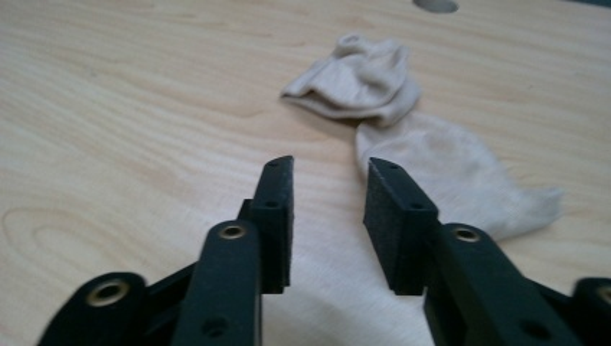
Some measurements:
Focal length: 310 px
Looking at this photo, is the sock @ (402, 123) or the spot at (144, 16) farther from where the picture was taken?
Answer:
The spot at (144, 16) is the farther one.
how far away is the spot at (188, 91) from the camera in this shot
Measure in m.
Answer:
Its depth is about 0.225 m.
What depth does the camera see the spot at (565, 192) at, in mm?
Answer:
Close to 177 mm.
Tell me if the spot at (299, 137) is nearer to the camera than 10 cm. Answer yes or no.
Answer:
No
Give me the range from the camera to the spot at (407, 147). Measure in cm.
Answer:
17.0 cm, roughly.
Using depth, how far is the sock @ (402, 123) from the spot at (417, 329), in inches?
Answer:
My estimate is 4.7 in.
